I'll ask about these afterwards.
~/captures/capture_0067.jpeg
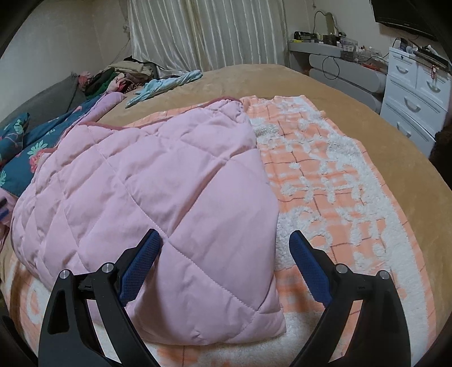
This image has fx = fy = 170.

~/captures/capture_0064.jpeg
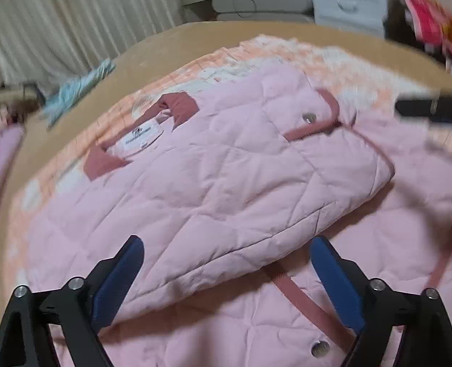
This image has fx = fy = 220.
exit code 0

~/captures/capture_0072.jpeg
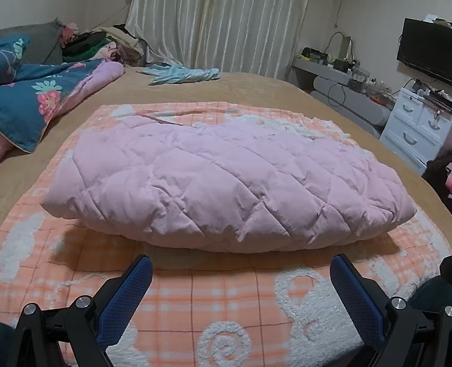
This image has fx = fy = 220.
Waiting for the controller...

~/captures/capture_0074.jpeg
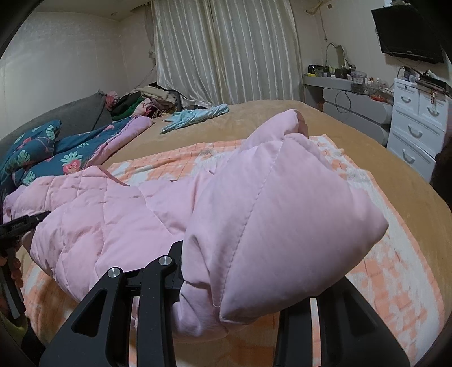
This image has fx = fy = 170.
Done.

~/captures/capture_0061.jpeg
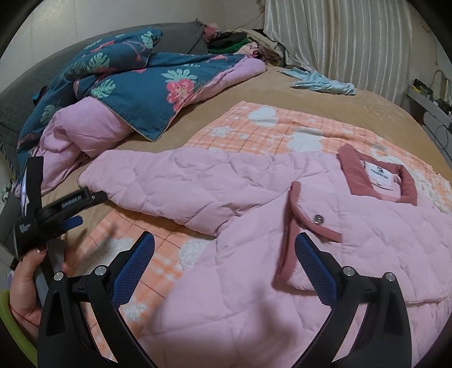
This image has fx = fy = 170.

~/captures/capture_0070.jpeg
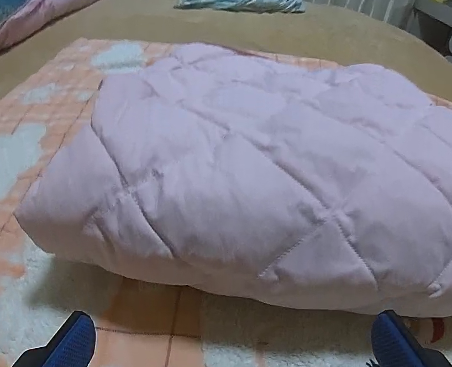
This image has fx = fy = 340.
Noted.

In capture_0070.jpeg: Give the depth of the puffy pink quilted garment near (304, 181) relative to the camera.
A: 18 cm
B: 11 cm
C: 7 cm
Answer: A
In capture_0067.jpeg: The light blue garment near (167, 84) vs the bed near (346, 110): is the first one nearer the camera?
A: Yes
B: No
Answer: B
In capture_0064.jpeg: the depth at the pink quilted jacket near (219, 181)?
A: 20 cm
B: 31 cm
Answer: A
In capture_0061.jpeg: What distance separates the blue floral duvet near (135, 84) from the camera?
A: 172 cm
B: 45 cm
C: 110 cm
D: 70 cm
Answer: B
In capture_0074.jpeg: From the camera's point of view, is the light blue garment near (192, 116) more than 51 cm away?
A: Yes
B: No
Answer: A
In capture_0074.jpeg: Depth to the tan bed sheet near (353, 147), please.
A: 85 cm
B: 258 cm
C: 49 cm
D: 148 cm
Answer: C
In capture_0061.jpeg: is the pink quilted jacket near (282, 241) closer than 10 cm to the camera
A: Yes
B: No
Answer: B
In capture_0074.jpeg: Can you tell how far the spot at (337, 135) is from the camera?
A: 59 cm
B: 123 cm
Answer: A
